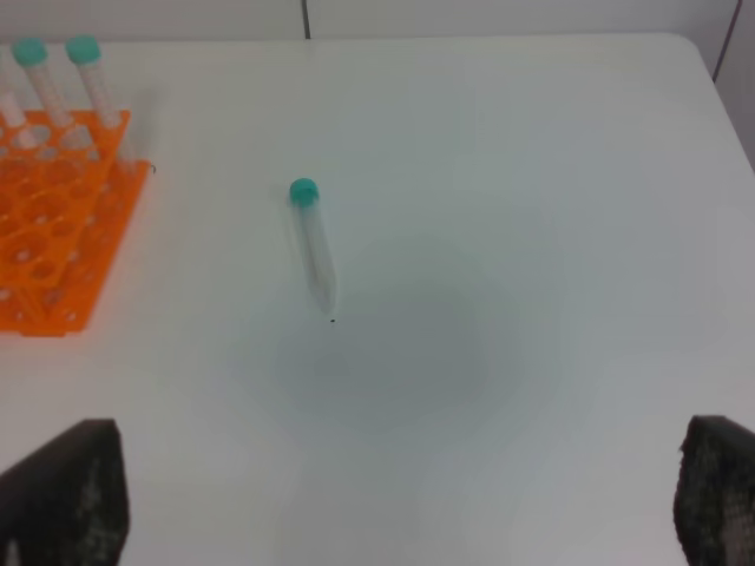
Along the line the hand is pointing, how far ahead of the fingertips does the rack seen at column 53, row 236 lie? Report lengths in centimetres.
approximately 33.8 cm

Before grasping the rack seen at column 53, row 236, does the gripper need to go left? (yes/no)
yes

